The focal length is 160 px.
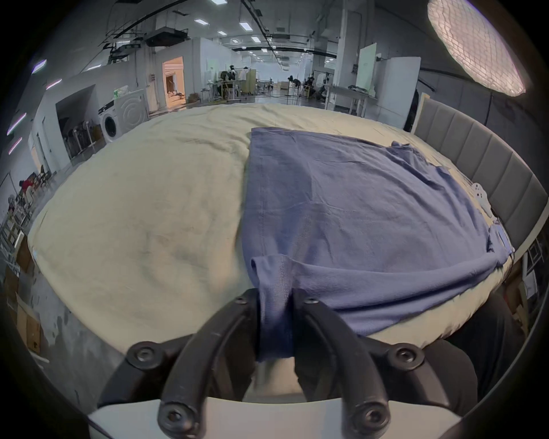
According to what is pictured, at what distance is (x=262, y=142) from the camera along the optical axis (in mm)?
305

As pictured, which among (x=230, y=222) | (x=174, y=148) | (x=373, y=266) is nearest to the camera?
(x=373, y=266)

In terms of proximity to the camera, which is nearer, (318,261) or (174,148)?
(318,261)

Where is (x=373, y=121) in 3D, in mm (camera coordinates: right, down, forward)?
(643, -639, 805)

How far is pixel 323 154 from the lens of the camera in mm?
284

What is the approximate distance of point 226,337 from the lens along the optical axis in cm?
5.6

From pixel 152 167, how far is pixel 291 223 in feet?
0.92

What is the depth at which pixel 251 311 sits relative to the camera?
0.254 feet

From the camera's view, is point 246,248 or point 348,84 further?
point 348,84

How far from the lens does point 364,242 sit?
150 mm

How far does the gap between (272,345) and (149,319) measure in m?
0.10

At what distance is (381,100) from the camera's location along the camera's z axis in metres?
2.35

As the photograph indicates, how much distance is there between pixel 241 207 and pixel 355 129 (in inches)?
22.97

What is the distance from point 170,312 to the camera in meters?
0.10

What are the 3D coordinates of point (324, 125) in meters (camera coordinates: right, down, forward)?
(0.169, -0.324, 0.477)

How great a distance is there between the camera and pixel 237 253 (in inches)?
5.60

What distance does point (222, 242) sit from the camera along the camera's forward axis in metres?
0.15

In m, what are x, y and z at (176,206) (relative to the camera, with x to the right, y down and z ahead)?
(-0.119, -0.016, 0.174)

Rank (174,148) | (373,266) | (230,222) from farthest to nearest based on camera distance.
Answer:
(174,148) > (230,222) > (373,266)

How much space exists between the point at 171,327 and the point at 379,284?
0.17 metres

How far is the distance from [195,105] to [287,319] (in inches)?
251.25

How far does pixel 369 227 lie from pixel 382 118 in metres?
3.78

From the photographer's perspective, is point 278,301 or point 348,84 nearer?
point 278,301
